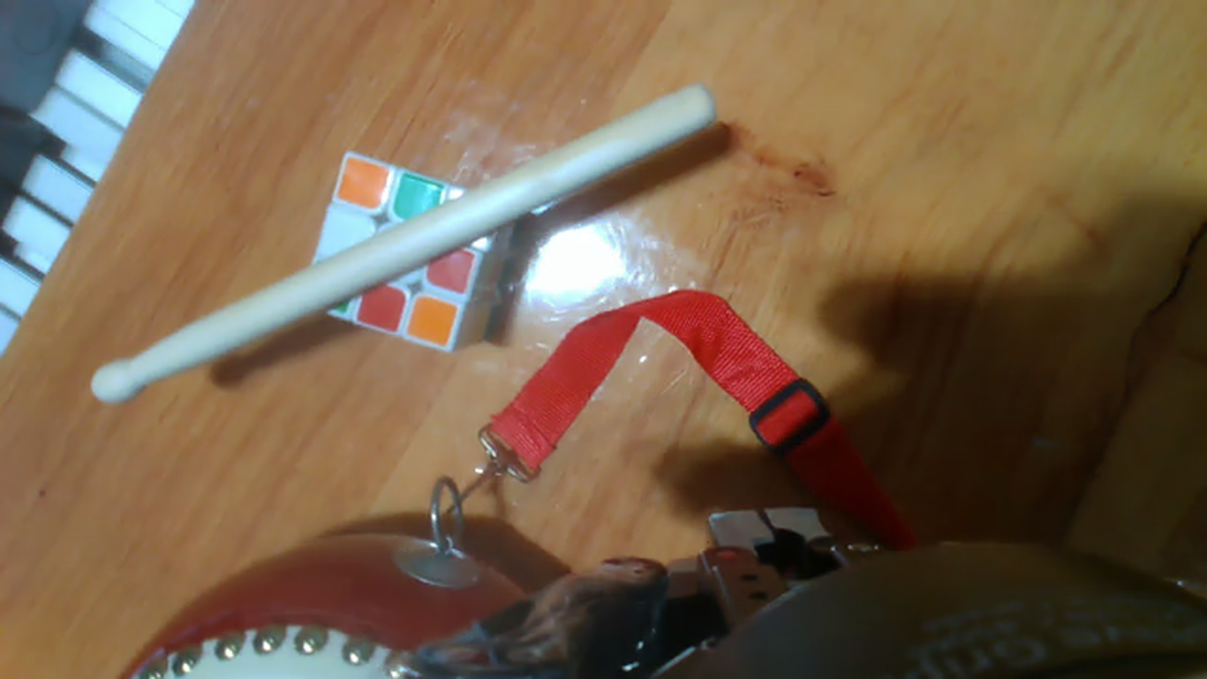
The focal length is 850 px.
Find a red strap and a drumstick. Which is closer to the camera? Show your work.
Red strap: at (794, 425), depth ~ 33.1 cm
Drumstick: at (681, 114), depth ~ 26.5 cm
Depths: 26.5 < 33.1
Closer to the camera: drumstick
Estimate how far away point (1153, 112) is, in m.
0.323
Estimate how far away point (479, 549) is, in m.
0.352
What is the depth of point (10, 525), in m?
0.365
